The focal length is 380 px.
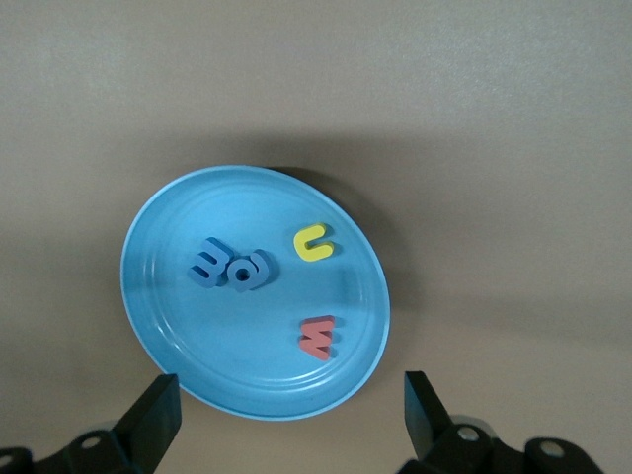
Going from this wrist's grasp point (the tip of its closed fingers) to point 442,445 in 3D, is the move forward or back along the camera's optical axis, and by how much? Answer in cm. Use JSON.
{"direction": "back", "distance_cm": 6.4}

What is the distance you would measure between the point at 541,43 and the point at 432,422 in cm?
20.8

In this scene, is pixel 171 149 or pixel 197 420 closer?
pixel 171 149

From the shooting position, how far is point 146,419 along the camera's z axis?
12.0 cm

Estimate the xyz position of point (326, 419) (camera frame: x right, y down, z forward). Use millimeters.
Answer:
(7, 152, 319)

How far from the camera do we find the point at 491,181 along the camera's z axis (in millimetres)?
235

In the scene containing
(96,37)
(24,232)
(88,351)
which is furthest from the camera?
(88,351)

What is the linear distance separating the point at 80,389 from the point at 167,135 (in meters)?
0.271

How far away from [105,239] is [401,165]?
0.237 meters

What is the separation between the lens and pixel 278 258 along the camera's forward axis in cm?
27.6

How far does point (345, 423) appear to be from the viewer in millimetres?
316

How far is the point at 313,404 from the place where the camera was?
290 millimetres

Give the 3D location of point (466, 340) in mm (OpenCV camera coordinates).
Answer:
(106, 73, 271)

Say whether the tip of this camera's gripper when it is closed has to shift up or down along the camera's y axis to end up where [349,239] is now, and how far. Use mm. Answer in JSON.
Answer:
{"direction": "up", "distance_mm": 59}

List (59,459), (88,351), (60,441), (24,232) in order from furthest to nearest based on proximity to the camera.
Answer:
(60,441), (88,351), (24,232), (59,459)

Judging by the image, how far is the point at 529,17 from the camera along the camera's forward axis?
0.675ft

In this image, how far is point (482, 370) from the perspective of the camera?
0.907 feet

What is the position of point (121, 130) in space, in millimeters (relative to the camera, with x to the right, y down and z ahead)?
(-141, -78, 274)

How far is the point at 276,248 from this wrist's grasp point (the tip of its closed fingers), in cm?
12.3

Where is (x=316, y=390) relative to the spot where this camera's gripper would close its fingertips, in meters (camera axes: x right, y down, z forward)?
(0.010, 0.058, 0.131)

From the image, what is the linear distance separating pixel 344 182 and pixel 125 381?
27.7cm

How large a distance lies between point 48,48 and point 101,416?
1.076ft

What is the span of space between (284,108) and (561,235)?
0.631ft

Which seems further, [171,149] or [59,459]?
[171,149]

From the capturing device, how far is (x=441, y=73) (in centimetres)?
22.3

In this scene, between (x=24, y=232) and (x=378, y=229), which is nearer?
(x=378, y=229)

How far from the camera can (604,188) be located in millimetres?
224
